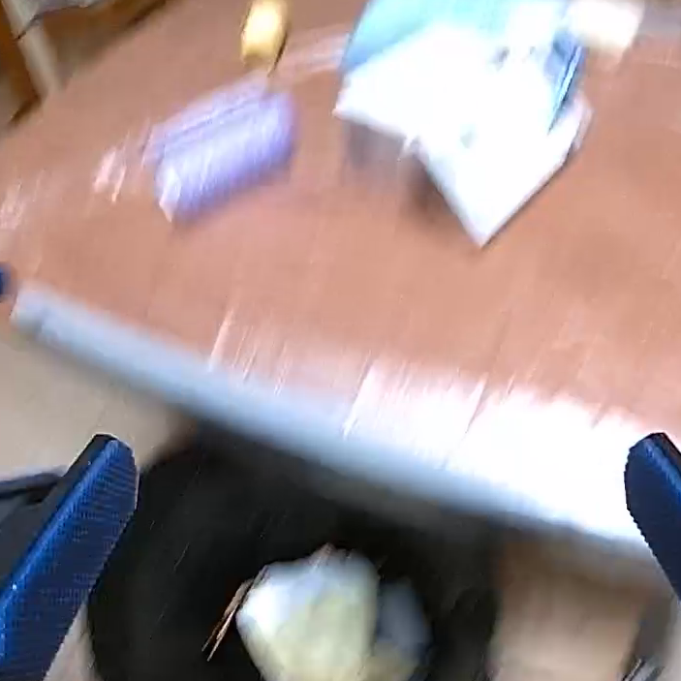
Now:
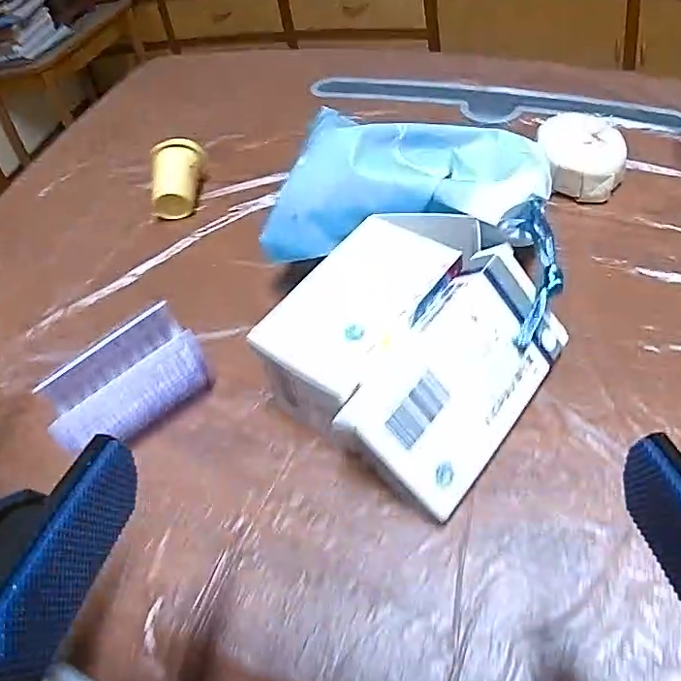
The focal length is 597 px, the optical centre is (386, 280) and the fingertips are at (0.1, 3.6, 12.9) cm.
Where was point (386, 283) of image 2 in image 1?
[446, 61]
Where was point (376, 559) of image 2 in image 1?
[425, 282]
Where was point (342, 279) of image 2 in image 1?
[412, 59]
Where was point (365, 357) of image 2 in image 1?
[427, 111]
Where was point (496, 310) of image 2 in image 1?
[535, 77]
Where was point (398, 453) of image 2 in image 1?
[451, 176]
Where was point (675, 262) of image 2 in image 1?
[675, 119]
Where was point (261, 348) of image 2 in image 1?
[340, 115]
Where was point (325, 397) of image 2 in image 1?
[391, 142]
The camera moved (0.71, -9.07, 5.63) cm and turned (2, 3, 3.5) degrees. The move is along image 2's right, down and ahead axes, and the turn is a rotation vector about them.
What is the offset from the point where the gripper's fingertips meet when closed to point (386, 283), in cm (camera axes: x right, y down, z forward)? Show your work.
Match in image 1: (446, 61)
Lens distortion: small
Without the rotation = (446, 61) rotated by (-2, -3, -3.5) degrees = (401, 83)
Parallax in y = 83 − 283 = -200 px
Pixels from centre = 83 − 280 = -197 px
Depth = (focal length × move down − pixels from centre × move ahead) ÷ parallax = (597 × (-9.07) − (-197) × 5.63) ÷ (-200) = (-5414.79 − (-1109.11)) ÷ (-200) = -4305.68 ÷ (-200) = 21.5 cm
Right of the camera = (x − centre x) × depth ÷ focal length = (386 − 386) × 21.5 ÷ 597 = 0.0 cm
Down from the camera = (y − centre y) × depth ÷ focal length = (283 − 280) × 21.5 ÷ 597 = 0.1 cm
From the fingertips = (right, down, depth) − fingertips = (0.0, 0.1, 21.5) − (0.1, 3.6, 12.9) = (-0.1, -3.5, 8.6) cm
If I closed now, would that point be between the fingertips? no
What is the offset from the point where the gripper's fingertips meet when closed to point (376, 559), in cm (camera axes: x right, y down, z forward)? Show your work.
Match in image 1: (425, 282)
Lens distortion: too large to triangulate
Depth ≈ 19.5 cm
Right of the camera ≈ -0.4 cm
Down from the camera ≈ 9.9 cm
From the fingertips = (right, down, depth) − fingertips = (-0.4, 9.9, 19.5) − (0.1, 3.6, 12.9) = (-0.5, 6.3, 6.6) cm
If I closed now, would that point be between the fingertips? no
